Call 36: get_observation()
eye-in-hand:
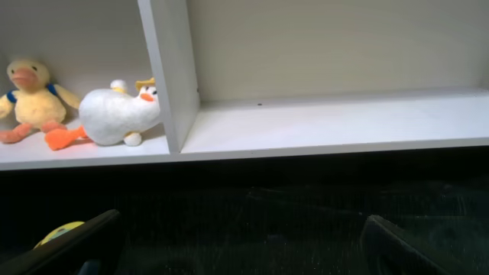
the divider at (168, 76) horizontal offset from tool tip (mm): 92 left
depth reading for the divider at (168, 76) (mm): 294
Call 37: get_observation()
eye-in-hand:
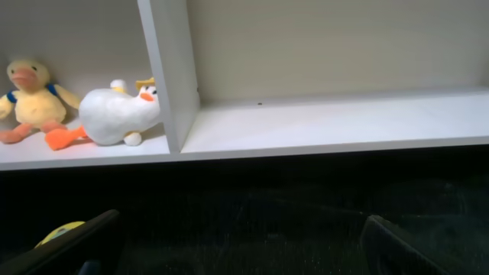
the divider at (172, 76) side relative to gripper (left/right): left
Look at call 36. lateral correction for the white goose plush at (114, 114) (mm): 167 left
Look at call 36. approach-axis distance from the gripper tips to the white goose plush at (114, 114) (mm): 217
